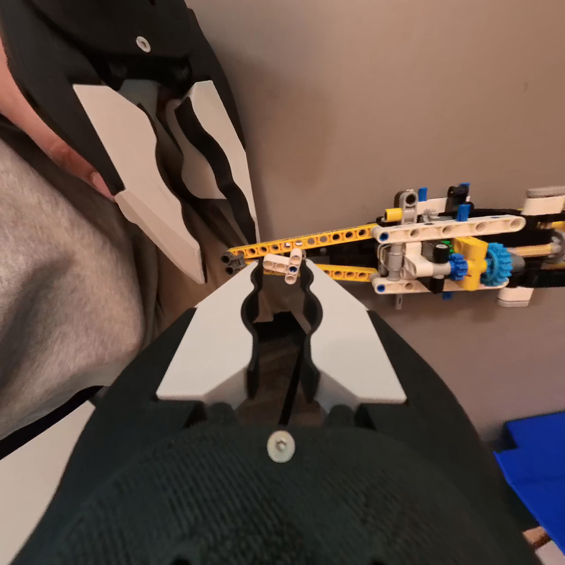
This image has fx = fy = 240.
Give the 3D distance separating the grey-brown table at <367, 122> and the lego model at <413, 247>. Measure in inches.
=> That's roughly 3.4 inches.
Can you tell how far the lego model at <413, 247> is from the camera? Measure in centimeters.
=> The camera is 12.7 centimeters from the lego model at <413, 247>.
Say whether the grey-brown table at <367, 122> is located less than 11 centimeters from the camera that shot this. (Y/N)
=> N
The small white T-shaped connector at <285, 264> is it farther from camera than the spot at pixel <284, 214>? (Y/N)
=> N
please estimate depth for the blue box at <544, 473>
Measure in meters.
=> Roughly 0.169 meters.
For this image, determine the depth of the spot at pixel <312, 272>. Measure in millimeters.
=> Somewhere near 118 millimeters.
